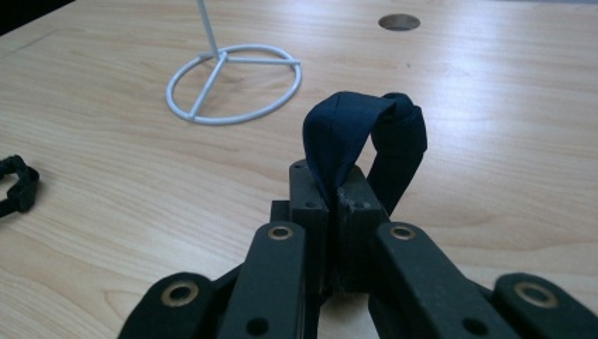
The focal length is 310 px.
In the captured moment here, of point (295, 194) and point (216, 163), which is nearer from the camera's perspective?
point (295, 194)

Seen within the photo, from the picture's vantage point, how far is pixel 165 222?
0.207 m

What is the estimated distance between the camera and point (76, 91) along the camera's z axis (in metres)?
0.332

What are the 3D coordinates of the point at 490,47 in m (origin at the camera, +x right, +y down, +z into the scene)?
(0.200, -0.127, 0.318)

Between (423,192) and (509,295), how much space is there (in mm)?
158

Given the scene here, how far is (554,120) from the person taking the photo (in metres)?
0.239

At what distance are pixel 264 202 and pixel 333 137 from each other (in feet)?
0.427

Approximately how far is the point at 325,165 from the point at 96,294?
0.170m

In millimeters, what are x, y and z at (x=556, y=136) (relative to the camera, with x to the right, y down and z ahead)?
(193, -25, 228)

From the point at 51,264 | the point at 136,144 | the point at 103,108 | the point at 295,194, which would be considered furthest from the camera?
the point at 103,108

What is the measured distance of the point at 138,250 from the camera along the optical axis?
195mm

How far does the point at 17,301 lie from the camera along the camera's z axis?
180 mm

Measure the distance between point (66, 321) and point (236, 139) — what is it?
0.523 ft

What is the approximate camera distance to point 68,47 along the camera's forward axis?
40.9 cm

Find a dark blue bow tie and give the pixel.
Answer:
(353, 123)

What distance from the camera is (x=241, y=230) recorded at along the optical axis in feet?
0.649

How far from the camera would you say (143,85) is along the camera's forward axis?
1.072 ft

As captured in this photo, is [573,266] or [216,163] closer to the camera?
[573,266]
